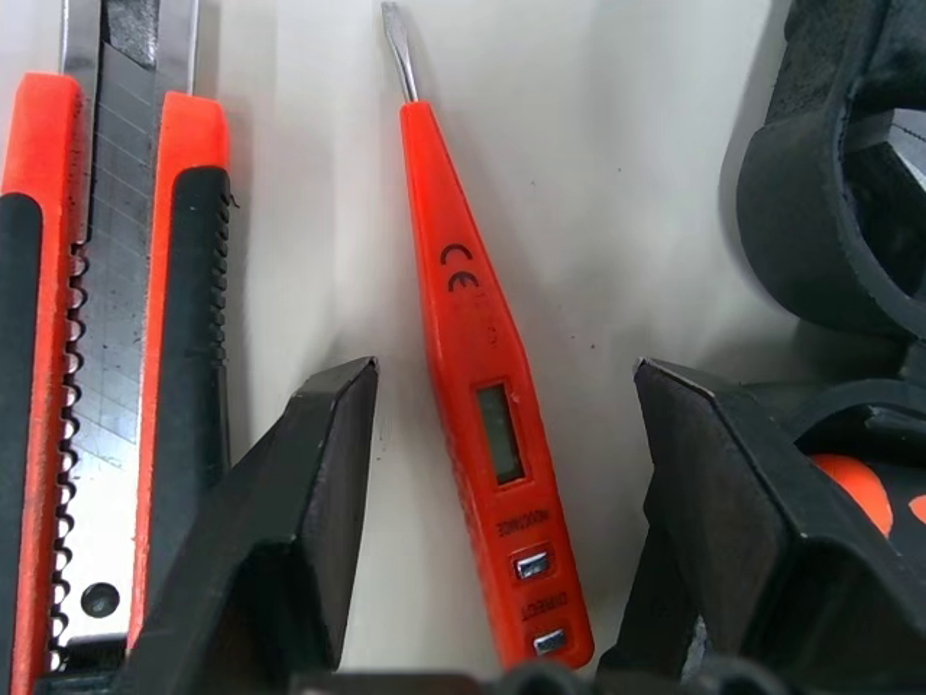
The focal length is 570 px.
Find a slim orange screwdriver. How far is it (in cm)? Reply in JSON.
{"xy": [485, 391], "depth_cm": 9.8}
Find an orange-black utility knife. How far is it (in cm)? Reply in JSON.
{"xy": [86, 362], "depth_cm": 8.7}
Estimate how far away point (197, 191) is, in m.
0.090
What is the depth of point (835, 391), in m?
0.088
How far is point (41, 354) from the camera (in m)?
0.083
